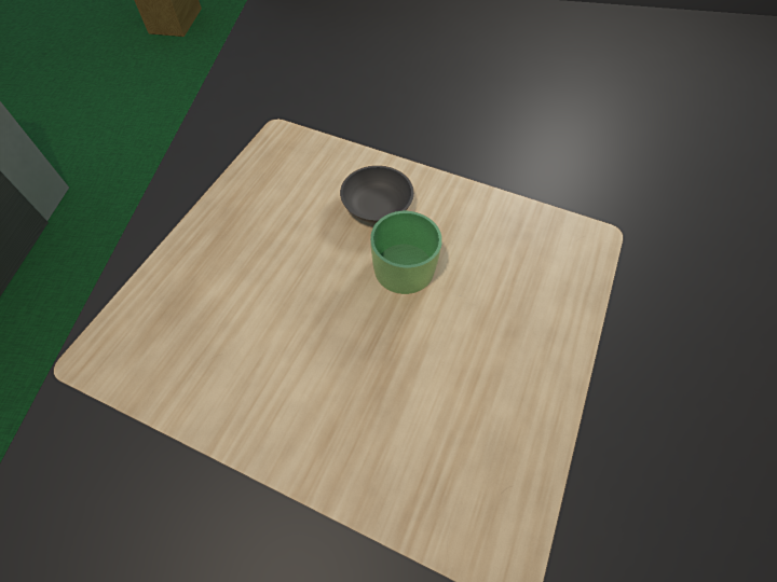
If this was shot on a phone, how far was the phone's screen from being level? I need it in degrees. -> roughly 32°
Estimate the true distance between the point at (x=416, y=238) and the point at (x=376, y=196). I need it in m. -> roughly 0.080m
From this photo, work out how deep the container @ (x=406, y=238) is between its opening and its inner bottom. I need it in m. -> roughly 0.046m
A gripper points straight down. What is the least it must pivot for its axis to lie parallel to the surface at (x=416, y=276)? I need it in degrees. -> roughly 2°
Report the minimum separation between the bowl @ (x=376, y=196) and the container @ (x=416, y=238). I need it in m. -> roughly 0.017m
